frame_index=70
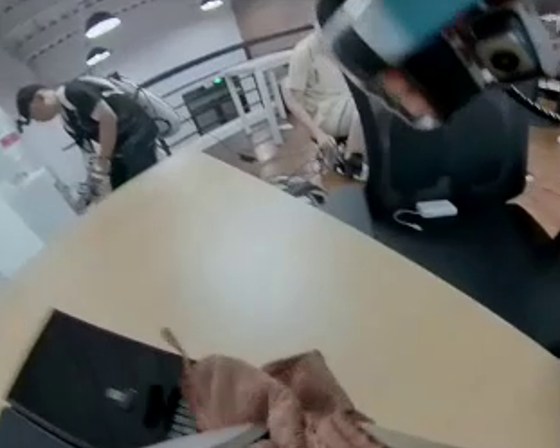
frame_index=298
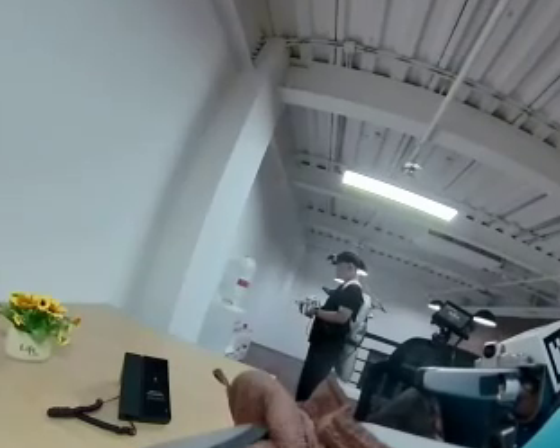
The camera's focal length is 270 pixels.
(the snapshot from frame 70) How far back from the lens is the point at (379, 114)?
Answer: 62.3 cm
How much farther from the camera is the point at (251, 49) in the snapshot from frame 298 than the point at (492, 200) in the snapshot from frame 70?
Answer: 130.2 cm
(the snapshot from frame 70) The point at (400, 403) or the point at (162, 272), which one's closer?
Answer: the point at (400, 403)
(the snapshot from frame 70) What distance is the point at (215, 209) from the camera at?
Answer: 37.8 cm
